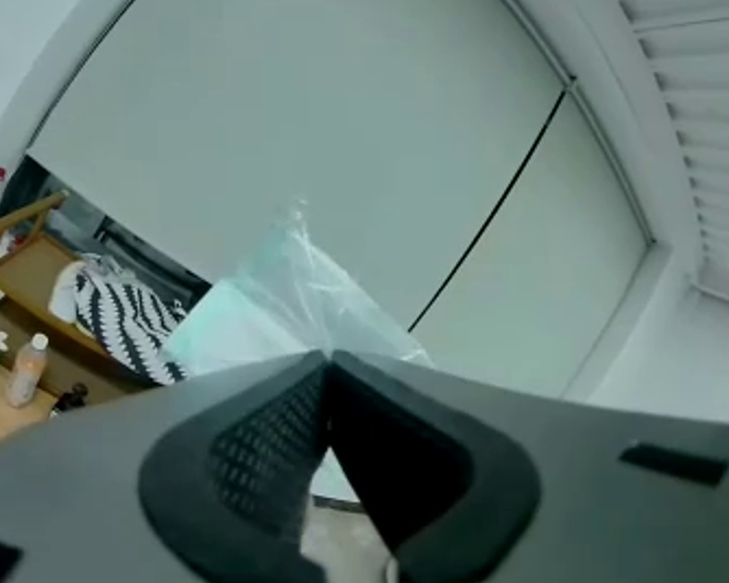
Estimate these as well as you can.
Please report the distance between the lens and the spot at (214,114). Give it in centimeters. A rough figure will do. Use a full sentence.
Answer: The spot at (214,114) appears at a camera distance of 96 centimeters.
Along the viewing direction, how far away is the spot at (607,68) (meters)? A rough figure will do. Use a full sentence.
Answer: The camera sees the spot at (607,68) at a depth of 1.27 meters.
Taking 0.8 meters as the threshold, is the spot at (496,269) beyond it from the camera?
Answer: yes
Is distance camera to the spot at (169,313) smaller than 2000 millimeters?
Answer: yes
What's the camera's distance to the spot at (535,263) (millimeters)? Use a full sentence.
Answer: Seen from the camera, the spot at (535,263) lies at a depth of 1858 millimeters.
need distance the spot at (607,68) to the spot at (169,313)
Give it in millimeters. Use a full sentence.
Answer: Going straight from the spot at (607,68) to the spot at (169,313) covers 2258 millimeters.
